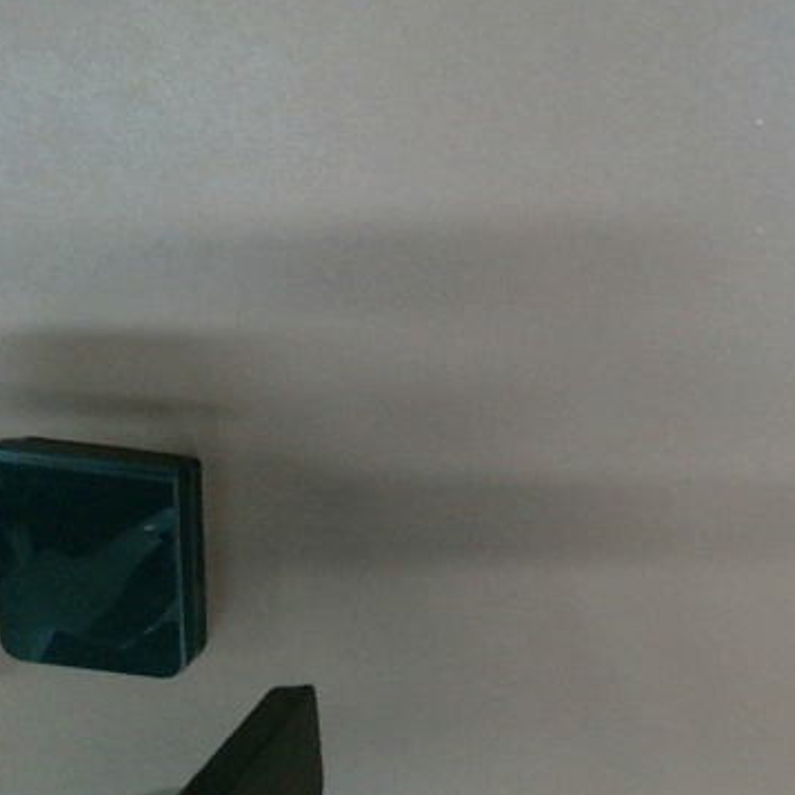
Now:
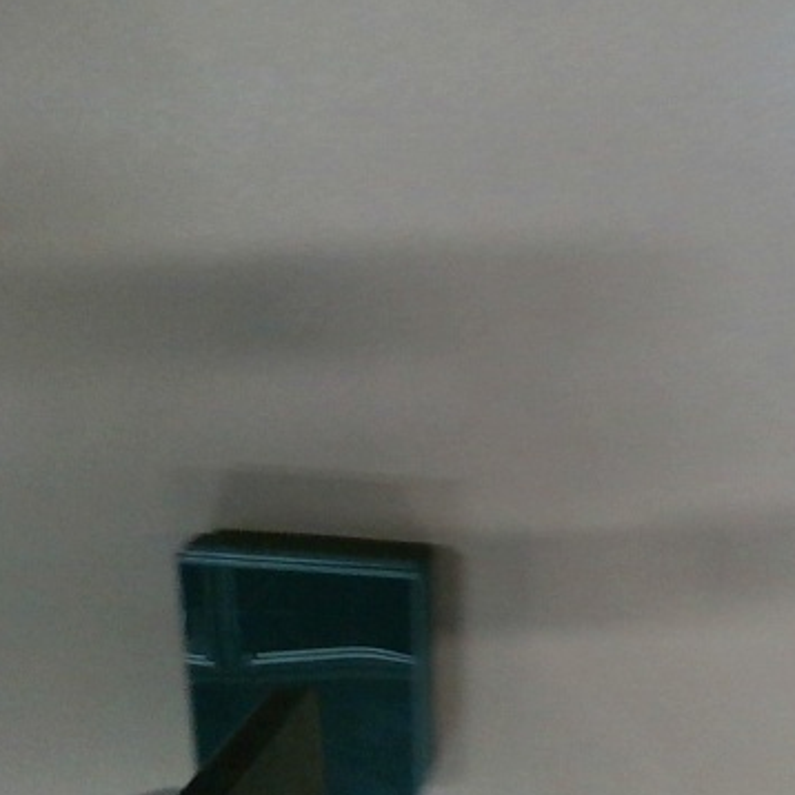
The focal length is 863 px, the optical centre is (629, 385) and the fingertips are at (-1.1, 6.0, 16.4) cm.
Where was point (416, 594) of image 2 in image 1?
[176, 496]
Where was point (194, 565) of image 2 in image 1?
out of view
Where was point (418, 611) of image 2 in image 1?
[177, 510]
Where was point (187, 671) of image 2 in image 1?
out of view
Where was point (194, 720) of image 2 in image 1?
out of view
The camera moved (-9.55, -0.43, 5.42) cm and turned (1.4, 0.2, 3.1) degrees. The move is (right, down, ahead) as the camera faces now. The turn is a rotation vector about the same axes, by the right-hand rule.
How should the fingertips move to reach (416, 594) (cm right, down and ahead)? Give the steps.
Same point in image 1: (176, 496)
Lens distortion: small
Without the rotation = (176, 496) rotated by (-1.4, -0.2, -3.1) degrees = (178, 542)
Disparity in x = 178 - 416 = -238 px
Pixels from centre = 178 - 629 = -451 px
Depth = (focal length * move right - pixels from centre * move ahead) / disparity = (863 * (-9.55) - (-451) * 5.42) / (-238) = (-8241.65 - (-2444.42)) / (-238) = -5797.23 / (-238) = 24.4 cm
Right of the camera = (x - centre x) * depth / focal length = (416 - 629) * 24.4 / 863 = -6.0 cm
Down from the camera = (y - centre y) * depth / focal length = (594 - 385) * 24.4 / 863 = 5.9 cm
From the fingertips = (right, down, depth) - fingertips = (-6.0, 5.9, 24.4) - (-1.1, 6.0, 16.4) = (-4.9, -0.1, 8.0) cm
Is that point where the fingertips would close? no
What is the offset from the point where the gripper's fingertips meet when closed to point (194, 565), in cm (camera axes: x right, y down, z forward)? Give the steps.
Same point in image 1: out of view, so can't triangulate
Depth by eye: about 23.8 cm
Right of the camera = (x - centre x) * depth / focal length = (194 - 629) * 23.8 / 863 = -12.0 cm
Down from the camera = (y - centre y) * depth / focal length = (565 - 385) * 23.8 / 863 = 5.0 cm
From the fingertips = (right, down, depth) - fingertips = (-12.0, 5.0, 23.8) - (-1.1, 6.0, 16.4) = (-10.9, -1.0, 7.4) cm
Is that point where the fingertips would close? no
